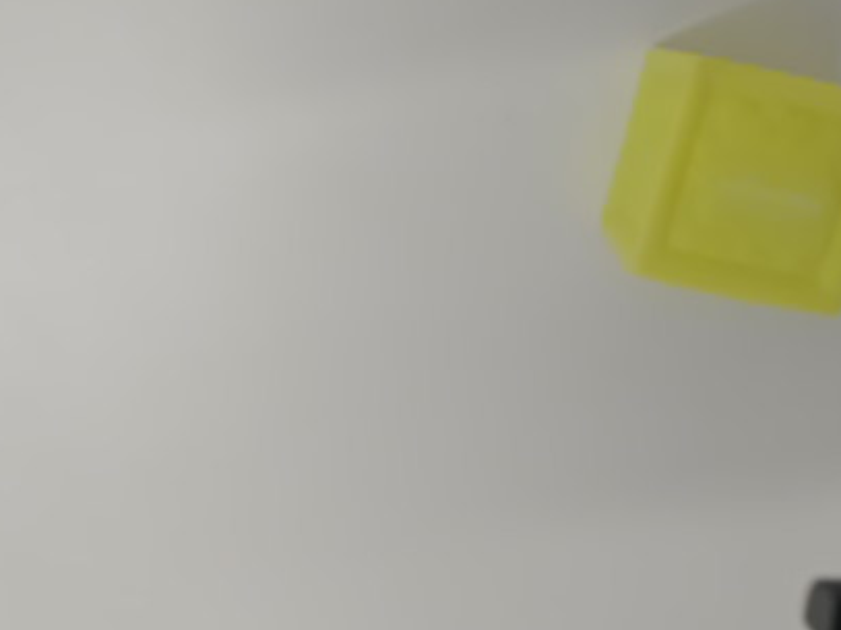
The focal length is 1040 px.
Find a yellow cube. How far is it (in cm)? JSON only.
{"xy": [753, 170], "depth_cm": 25.3}
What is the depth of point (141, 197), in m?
0.311
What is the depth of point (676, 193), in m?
0.254
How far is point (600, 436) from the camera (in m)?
0.331
